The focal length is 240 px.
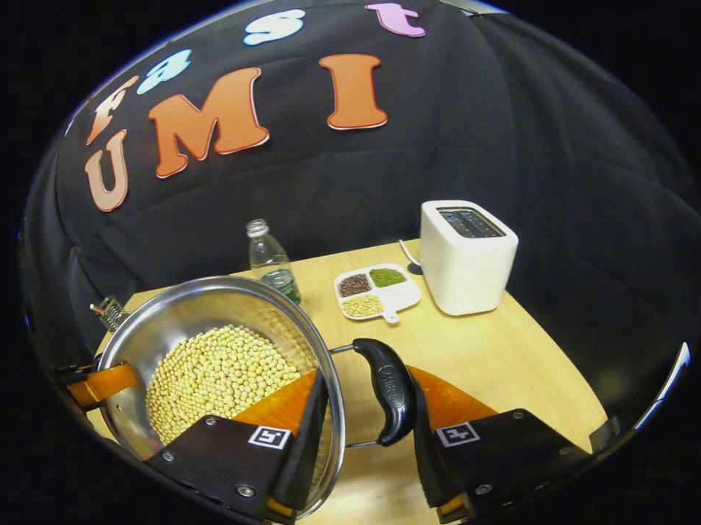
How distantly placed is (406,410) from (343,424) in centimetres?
3.3

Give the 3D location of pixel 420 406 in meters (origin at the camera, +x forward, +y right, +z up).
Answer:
(0.085, 0.032, -0.075)

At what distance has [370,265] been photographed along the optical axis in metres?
0.55

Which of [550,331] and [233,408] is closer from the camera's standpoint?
[233,408]

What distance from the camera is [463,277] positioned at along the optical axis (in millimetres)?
318

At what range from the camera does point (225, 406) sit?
0.14 metres

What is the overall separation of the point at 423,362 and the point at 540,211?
2.234 feet

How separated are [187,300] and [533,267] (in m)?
0.93

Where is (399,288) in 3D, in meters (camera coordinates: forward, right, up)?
(0.440, 0.095, -0.057)

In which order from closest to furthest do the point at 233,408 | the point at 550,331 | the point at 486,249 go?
the point at 233,408 < the point at 486,249 < the point at 550,331

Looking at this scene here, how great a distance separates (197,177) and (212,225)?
16.7 centimetres

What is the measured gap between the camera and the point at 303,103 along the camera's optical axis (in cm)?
46.1

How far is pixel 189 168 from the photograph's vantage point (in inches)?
18.50

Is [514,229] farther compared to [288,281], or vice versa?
[514,229]

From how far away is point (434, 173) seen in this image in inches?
24.25

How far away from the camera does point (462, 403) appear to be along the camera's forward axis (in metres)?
0.08

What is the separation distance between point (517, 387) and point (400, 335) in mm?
215

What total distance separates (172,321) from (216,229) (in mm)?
469

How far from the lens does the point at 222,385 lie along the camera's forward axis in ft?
0.53

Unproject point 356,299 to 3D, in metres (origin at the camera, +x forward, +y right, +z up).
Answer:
(0.431, 0.011, -0.078)

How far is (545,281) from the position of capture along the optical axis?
0.60m

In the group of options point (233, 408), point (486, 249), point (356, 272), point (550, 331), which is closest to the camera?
point (233, 408)

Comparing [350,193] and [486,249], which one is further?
[350,193]
